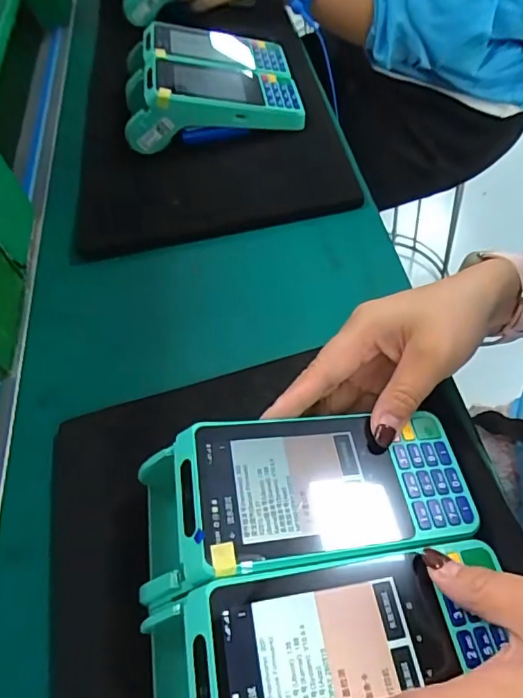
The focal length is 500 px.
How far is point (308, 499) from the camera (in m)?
0.238
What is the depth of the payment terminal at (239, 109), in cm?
50.6
